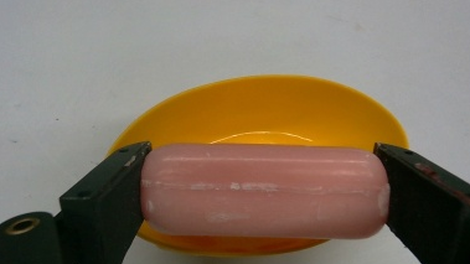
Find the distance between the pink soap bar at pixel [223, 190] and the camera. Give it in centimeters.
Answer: 7.5 centimeters
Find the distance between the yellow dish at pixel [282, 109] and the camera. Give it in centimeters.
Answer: 13.5 centimeters
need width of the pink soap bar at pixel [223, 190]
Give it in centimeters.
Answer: 2.6 centimeters
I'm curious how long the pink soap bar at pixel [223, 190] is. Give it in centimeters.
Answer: 7.1 centimeters
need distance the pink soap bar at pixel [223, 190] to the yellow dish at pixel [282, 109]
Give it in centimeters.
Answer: 7.2 centimeters
